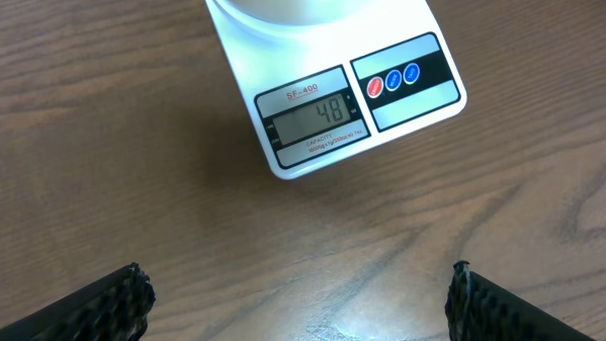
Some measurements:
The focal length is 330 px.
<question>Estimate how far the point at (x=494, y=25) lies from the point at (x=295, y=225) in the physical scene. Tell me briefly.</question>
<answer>It comes to 22.7 cm.</answer>
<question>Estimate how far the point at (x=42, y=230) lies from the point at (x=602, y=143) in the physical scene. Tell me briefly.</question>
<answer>It comes to 41.3 cm.</answer>
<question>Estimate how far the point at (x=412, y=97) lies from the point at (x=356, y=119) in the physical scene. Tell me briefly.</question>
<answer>It comes to 4.5 cm.</answer>
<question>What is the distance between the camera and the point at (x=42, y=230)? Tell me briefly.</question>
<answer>That's 21.9 cm.</answer>
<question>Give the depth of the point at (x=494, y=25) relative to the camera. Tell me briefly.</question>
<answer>Around 26.7 cm.</answer>
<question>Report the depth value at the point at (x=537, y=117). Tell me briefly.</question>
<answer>25.3 cm from the camera.</answer>
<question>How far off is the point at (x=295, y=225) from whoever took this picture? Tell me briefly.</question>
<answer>About 22.8 cm.</answer>
